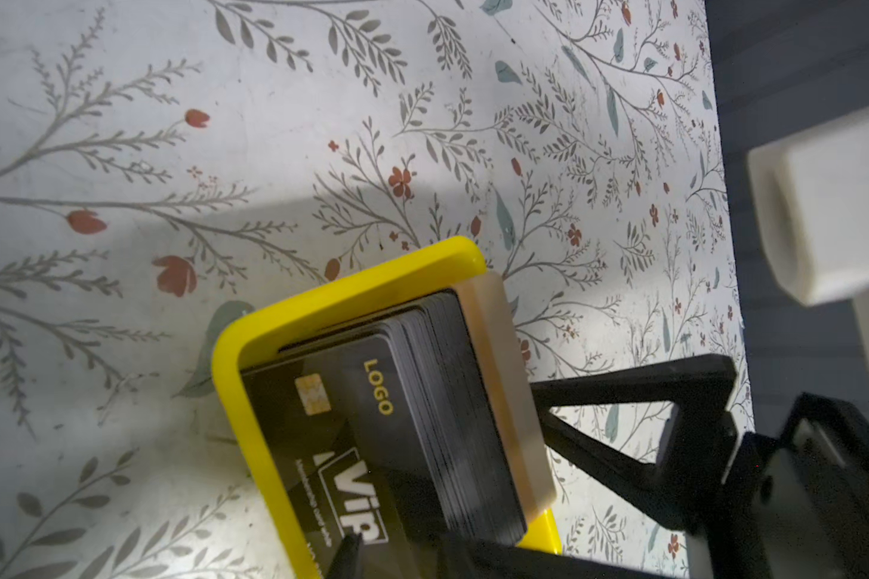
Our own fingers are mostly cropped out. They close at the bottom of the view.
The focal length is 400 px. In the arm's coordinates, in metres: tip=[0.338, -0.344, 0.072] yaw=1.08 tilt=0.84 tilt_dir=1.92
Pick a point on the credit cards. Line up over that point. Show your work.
Credit cards: at (451, 415)
Where the gripper would land: (331, 523)
Error right in the picture ~ 0.027 m
Error up in the picture ~ 0.030 m
Picture right, in the arm's axes = (cos(yaw), sin(yaw)) = (cos(1.08), sin(1.08)) = (0.471, 0.882)
Picture up, in the arm's axes = (-sin(yaw), cos(yaw)) = (-0.882, 0.471)
Move = error right * picture right + error up * picture up = 0.027 * (0.471, 0.882) + 0.030 * (-0.882, 0.471) = (-0.014, 0.038) m
Goal = tip + move = (0.338, -0.344) + (-0.014, 0.038) = (0.324, -0.306) m
Length of the move = sqrt((-0.014)**2 + 0.038**2) = 0.040 m
Lined up to begin with (within 0.02 m)? 0.040 >= 0.02, so no
